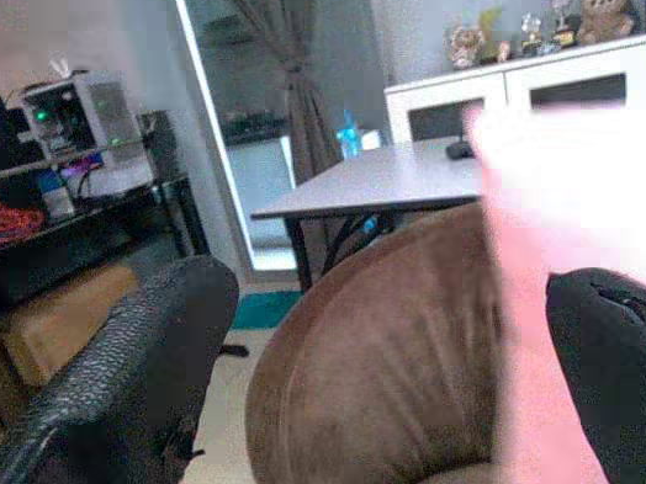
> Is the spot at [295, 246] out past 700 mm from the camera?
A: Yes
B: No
A
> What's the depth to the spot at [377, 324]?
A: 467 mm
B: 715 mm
B
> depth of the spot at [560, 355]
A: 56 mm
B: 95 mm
B
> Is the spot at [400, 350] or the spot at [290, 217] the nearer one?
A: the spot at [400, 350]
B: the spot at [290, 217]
A
